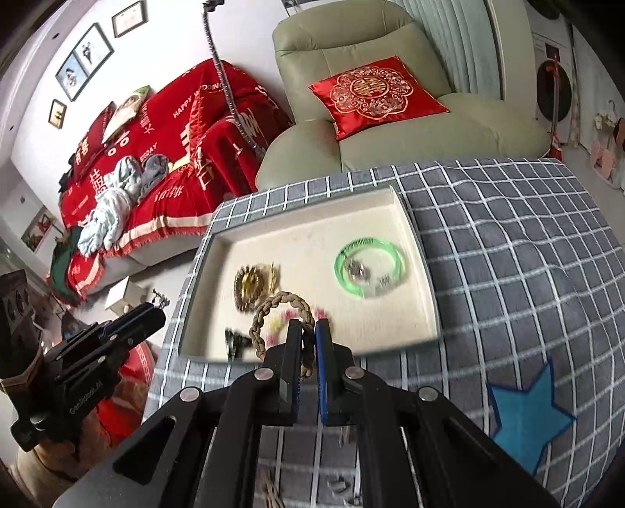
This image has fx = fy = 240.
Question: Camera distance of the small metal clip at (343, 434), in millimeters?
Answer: 180

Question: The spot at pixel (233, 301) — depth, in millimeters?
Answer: 318

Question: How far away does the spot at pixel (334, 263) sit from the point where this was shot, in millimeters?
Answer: 274

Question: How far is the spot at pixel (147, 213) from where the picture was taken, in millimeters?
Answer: 1001

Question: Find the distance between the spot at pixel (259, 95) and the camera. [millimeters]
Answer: 1111

